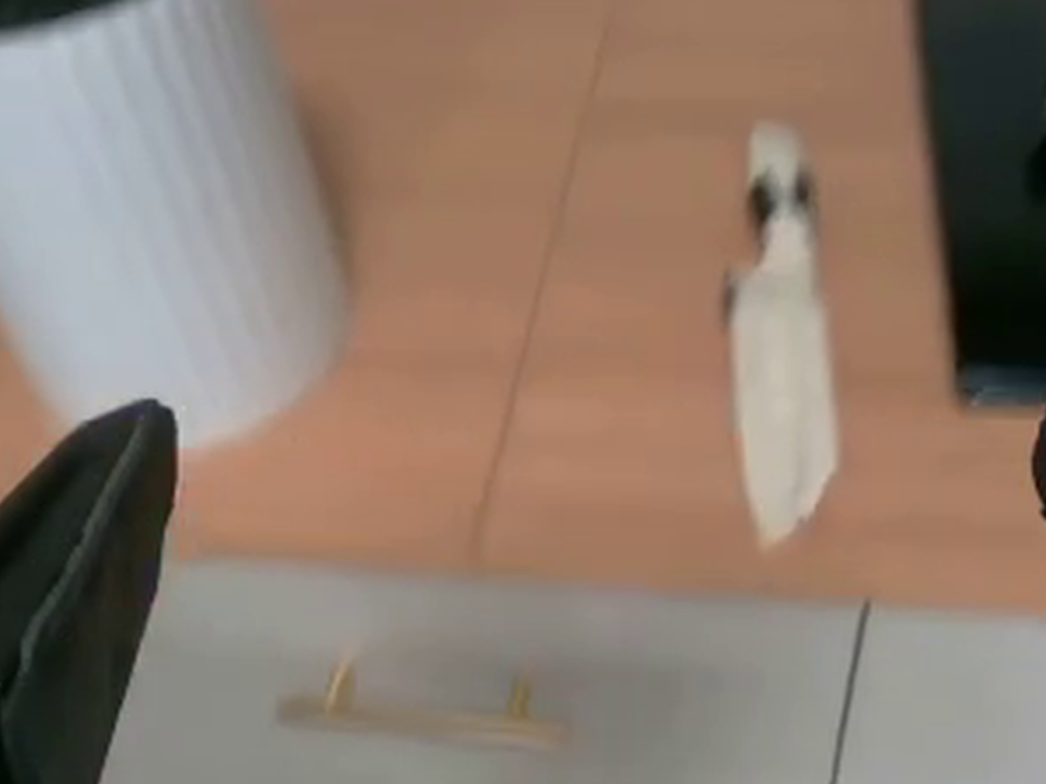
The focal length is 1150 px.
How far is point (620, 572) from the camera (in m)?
0.452
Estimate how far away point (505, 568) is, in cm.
46.0
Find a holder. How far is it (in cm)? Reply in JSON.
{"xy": [103, 155], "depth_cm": 39.5}
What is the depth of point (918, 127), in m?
0.621
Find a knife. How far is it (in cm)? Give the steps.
Pixel: (778, 362)
Endpoints: (730, 338), (827, 330)
Size in pixels = sqrt((827 - 730)**2 + (338 - 330)**2) = 97 px
True size ~ 4.3 cm
Depth = focal length * true size / size in pixels = 1150 * 4.3 / 97 = 51.0 cm
